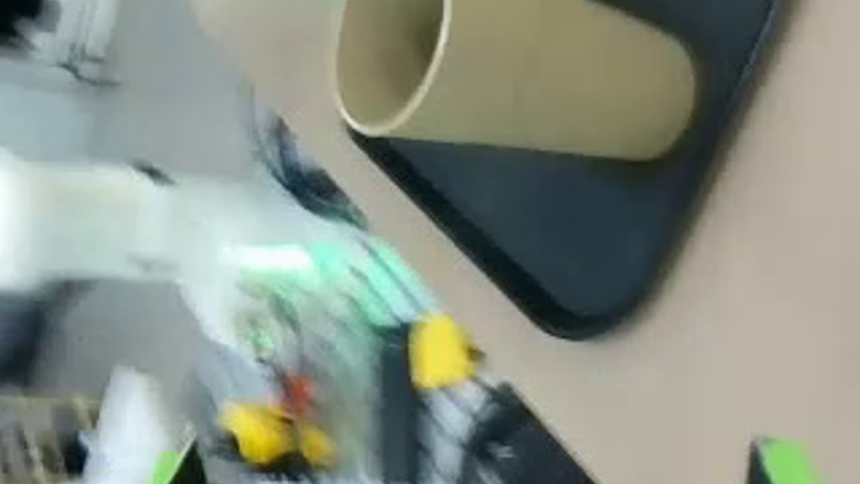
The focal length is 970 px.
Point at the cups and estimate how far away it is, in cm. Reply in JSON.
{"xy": [509, 52], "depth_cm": 37.4}
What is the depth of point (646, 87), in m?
0.43
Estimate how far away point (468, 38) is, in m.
0.36
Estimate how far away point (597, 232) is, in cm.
50.0
